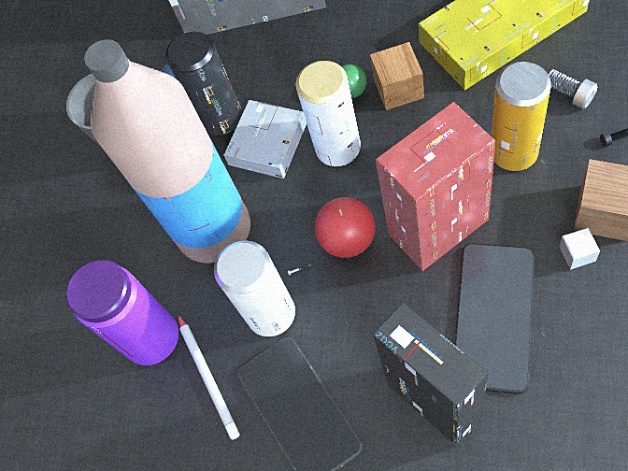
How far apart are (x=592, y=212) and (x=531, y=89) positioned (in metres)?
0.140

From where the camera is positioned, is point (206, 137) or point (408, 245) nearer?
point (206, 137)

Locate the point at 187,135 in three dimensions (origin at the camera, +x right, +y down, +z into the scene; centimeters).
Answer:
(-11.0, -8.7, 69.6)

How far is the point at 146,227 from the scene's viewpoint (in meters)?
0.917

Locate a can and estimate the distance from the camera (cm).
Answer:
(254, 288), 71.8 cm

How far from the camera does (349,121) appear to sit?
845 millimetres

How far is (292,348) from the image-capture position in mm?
817

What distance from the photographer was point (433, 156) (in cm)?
71.0

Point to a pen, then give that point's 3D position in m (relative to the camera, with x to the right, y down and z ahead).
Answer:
[208, 379], at (-0.108, 0.148, 0.816)

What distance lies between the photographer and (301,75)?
0.807 m

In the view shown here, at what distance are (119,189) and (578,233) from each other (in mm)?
523

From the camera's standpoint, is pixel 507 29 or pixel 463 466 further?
pixel 507 29

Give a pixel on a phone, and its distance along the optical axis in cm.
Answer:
(497,313), 79.8 cm

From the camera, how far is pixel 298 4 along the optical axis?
1000mm

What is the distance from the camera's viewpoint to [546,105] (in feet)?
2.536

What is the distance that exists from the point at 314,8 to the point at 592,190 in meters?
0.435

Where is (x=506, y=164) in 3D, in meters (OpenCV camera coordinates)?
(0.211, -0.078, 0.859)

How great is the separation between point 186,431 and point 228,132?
0.351 metres

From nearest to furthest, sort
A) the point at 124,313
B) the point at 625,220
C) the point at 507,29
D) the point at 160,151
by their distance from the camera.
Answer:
the point at 160,151, the point at 124,313, the point at 625,220, the point at 507,29

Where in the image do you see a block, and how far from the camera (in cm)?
(397,76), 89.3 cm

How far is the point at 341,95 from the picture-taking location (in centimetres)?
79.7
